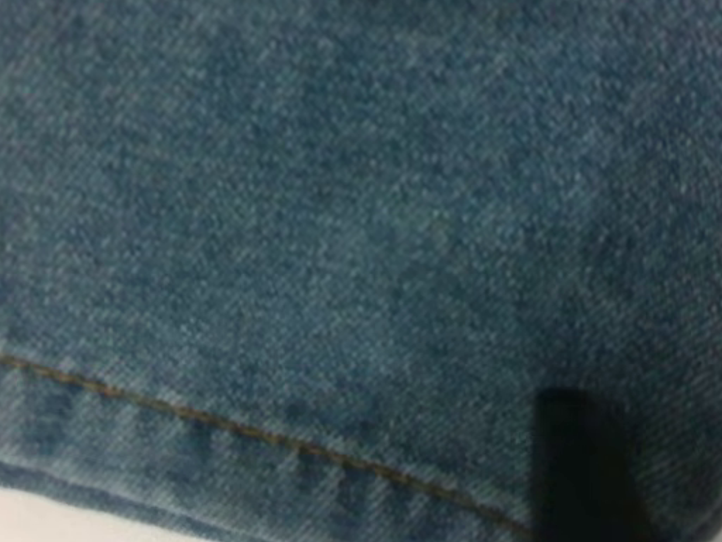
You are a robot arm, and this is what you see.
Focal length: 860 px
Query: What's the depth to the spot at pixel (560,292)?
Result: 11.5 centimeters
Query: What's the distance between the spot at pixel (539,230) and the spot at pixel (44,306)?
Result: 7.3 centimeters
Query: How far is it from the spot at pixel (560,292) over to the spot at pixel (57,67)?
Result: 7.3 centimeters
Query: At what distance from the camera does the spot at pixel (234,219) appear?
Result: 12.1 centimeters
